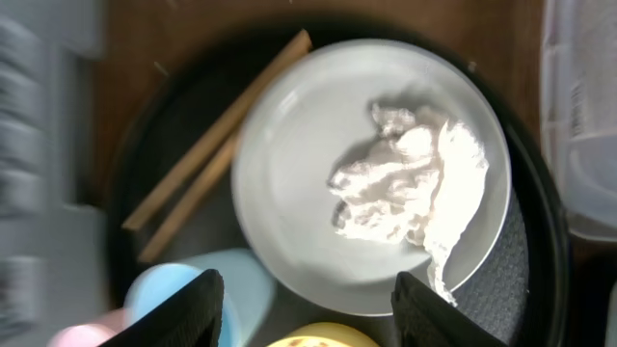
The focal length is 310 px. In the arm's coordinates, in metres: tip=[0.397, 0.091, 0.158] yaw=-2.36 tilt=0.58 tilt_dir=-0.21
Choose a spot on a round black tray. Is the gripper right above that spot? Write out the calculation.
Round black tray: pixel (513, 297)
Where the gripper would land: (376, 226)
Error right in the image ≈ 0.094 m
Error up in the image ≈ -0.045 m
Image right, in the arm's axes = (cos(yaw), sin(yaw)) = (cos(-2.36), sin(-2.36)) = (-0.710, -0.704)
Image up, in the arm's axes = (-sin(yaw), cos(yaw)) = (0.704, -0.710)
Move = error right × image right + error up × image up = 0.094 × (-0.710, -0.704) + (-0.045) × (0.704, -0.710) = (-0.098, -0.034) m
Target = tip + move = (0.397, 0.091) + (-0.098, -0.034) = (0.299, 0.057) m
Length of the move = √((-0.098)² + (-0.034)²) = 0.104 m
Lined up (within 0.02 m)? 0.104 ≥ 0.02, so no
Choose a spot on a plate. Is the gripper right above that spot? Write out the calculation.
Plate: pixel (309, 129)
Where the gripper would land: (376, 226)
Error right in the image ≈ -0.056 m
Error up in the image ≈ 0.081 m
Image right, in the arm's axes = (cos(yaw), sin(yaw)) = (cos(-2.36), sin(-2.36)) = (-0.710, -0.704)
Image up, in the arm's axes = (-sin(yaw), cos(yaw)) = (0.704, -0.710)
Move = error right × image right + error up × image up = -0.056 × (-0.710, -0.704) + 0.081 × (0.704, -0.710) = (0.097, -0.018) m
Target = tip + move = (0.397, 0.091) + (0.097, -0.018) = (0.494, 0.073) m
Length of the move = √(0.097² + (-0.018)²) = 0.099 m
Lined up (within 0.02 m)? 0.099 ≥ 0.02, so no
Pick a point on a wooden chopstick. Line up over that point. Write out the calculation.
Wooden chopstick: pixel (296, 49)
Where the gripper would land: (376, 226)
Error right in the image ≈ -0.067 m
Error up in the image ≈ 0.152 m
Image right, in the arm's axes = (cos(yaw), sin(yaw)) = (cos(-2.36), sin(-2.36)) = (-0.710, -0.704)
Image up, in the arm's axes = (-sin(yaw), cos(yaw)) = (0.704, -0.710)
Move = error right × image right + error up × image up = -0.067 × (-0.710, -0.704) + 0.152 × (0.704, -0.710) = (0.155, -0.061) m
Target = tip + move = (0.397, 0.091) + (0.155, -0.061) = (0.552, 0.030) m
Length of the move = √(0.155² + (-0.061)²) = 0.167 m
Lined up to begin with (within 0.02 m)? 0.167 ≥ 0.02, so no
